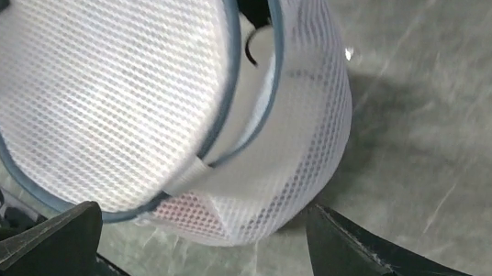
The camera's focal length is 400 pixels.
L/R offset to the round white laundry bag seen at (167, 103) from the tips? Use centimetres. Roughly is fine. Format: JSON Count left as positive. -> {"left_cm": 2}
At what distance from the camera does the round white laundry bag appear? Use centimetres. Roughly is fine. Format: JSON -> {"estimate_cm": 19}
